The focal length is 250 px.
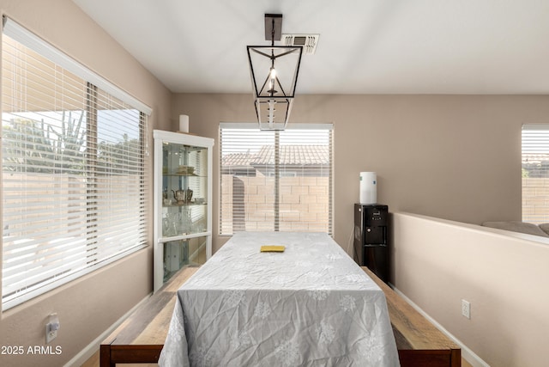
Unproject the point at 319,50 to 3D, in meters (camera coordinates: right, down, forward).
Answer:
(0.41, -1.22, 2.33)

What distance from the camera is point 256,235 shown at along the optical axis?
252 centimetres

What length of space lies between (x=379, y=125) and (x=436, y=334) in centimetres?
267

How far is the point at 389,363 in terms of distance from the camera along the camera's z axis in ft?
3.69

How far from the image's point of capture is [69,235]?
1779 mm

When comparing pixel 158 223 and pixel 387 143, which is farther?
pixel 387 143

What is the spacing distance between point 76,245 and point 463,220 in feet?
14.1

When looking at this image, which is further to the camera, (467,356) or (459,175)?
(459,175)

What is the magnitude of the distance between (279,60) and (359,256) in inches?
96.7

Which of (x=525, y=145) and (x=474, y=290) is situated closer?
(x=474, y=290)

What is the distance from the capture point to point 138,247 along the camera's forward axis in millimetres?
2676

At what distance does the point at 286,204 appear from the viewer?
356 centimetres

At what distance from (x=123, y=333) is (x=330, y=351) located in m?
1.15

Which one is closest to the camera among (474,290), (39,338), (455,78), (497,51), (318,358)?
(318,358)

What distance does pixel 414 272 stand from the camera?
265 cm

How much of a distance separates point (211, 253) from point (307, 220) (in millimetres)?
1374

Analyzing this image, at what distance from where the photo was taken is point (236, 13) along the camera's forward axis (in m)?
1.84

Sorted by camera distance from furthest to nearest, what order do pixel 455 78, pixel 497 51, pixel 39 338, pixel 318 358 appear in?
pixel 455 78 → pixel 497 51 → pixel 39 338 → pixel 318 358

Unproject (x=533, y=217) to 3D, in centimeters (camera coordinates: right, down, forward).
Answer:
(356, 47, 348)

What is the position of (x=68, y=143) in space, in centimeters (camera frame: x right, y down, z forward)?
(-144, -28, 178)

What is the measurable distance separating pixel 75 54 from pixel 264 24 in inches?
53.8

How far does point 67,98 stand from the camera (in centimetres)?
177

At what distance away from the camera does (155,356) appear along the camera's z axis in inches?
52.7
